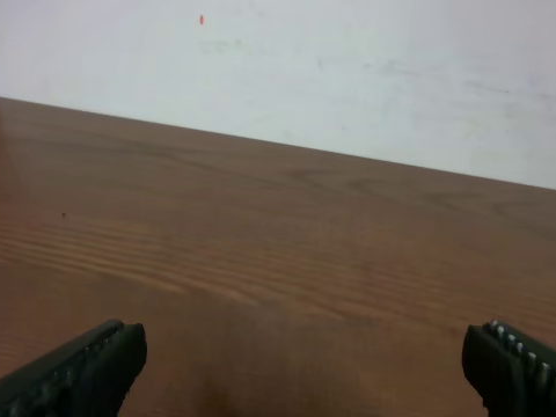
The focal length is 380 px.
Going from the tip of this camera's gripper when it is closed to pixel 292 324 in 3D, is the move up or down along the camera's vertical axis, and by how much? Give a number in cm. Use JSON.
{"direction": "down", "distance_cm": 6.0}

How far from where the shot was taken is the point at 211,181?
48.7 centimetres

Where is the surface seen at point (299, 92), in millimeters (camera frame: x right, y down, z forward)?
(33, -176, 567)

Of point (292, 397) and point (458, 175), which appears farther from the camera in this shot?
point (458, 175)

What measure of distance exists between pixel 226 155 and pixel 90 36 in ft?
0.875

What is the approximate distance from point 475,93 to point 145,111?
0.509 metres

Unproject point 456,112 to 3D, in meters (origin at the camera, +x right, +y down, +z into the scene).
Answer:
(0.271, -0.145, 0.548)

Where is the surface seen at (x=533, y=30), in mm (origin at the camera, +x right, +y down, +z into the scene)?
(346, -242, 480)

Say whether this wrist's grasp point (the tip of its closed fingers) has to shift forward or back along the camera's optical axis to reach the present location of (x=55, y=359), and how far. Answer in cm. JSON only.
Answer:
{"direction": "back", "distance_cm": 1.9}

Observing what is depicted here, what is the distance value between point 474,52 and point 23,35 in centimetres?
65.7

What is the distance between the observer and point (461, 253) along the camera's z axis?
16.20 inches

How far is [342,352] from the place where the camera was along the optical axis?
28.7 cm

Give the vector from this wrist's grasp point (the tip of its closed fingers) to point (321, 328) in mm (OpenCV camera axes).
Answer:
(29, 64, 210)

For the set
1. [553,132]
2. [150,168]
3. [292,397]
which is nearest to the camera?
[292,397]

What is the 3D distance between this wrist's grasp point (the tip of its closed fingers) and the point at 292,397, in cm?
18.5

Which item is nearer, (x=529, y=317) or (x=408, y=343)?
(x=408, y=343)

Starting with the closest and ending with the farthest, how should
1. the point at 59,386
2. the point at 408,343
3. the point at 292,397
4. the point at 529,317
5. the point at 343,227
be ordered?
the point at 59,386
the point at 292,397
the point at 408,343
the point at 529,317
the point at 343,227

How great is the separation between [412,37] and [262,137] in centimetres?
26.6

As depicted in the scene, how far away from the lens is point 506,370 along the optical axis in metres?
0.082

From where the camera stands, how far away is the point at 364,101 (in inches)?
22.05

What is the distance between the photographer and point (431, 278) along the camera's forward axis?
0.370 m

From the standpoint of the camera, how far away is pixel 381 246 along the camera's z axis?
0.407 meters

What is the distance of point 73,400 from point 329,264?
0.306 metres

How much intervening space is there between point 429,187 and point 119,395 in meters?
0.522

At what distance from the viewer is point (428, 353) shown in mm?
292

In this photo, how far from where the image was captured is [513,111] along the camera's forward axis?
535 mm

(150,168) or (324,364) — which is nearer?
(324,364)
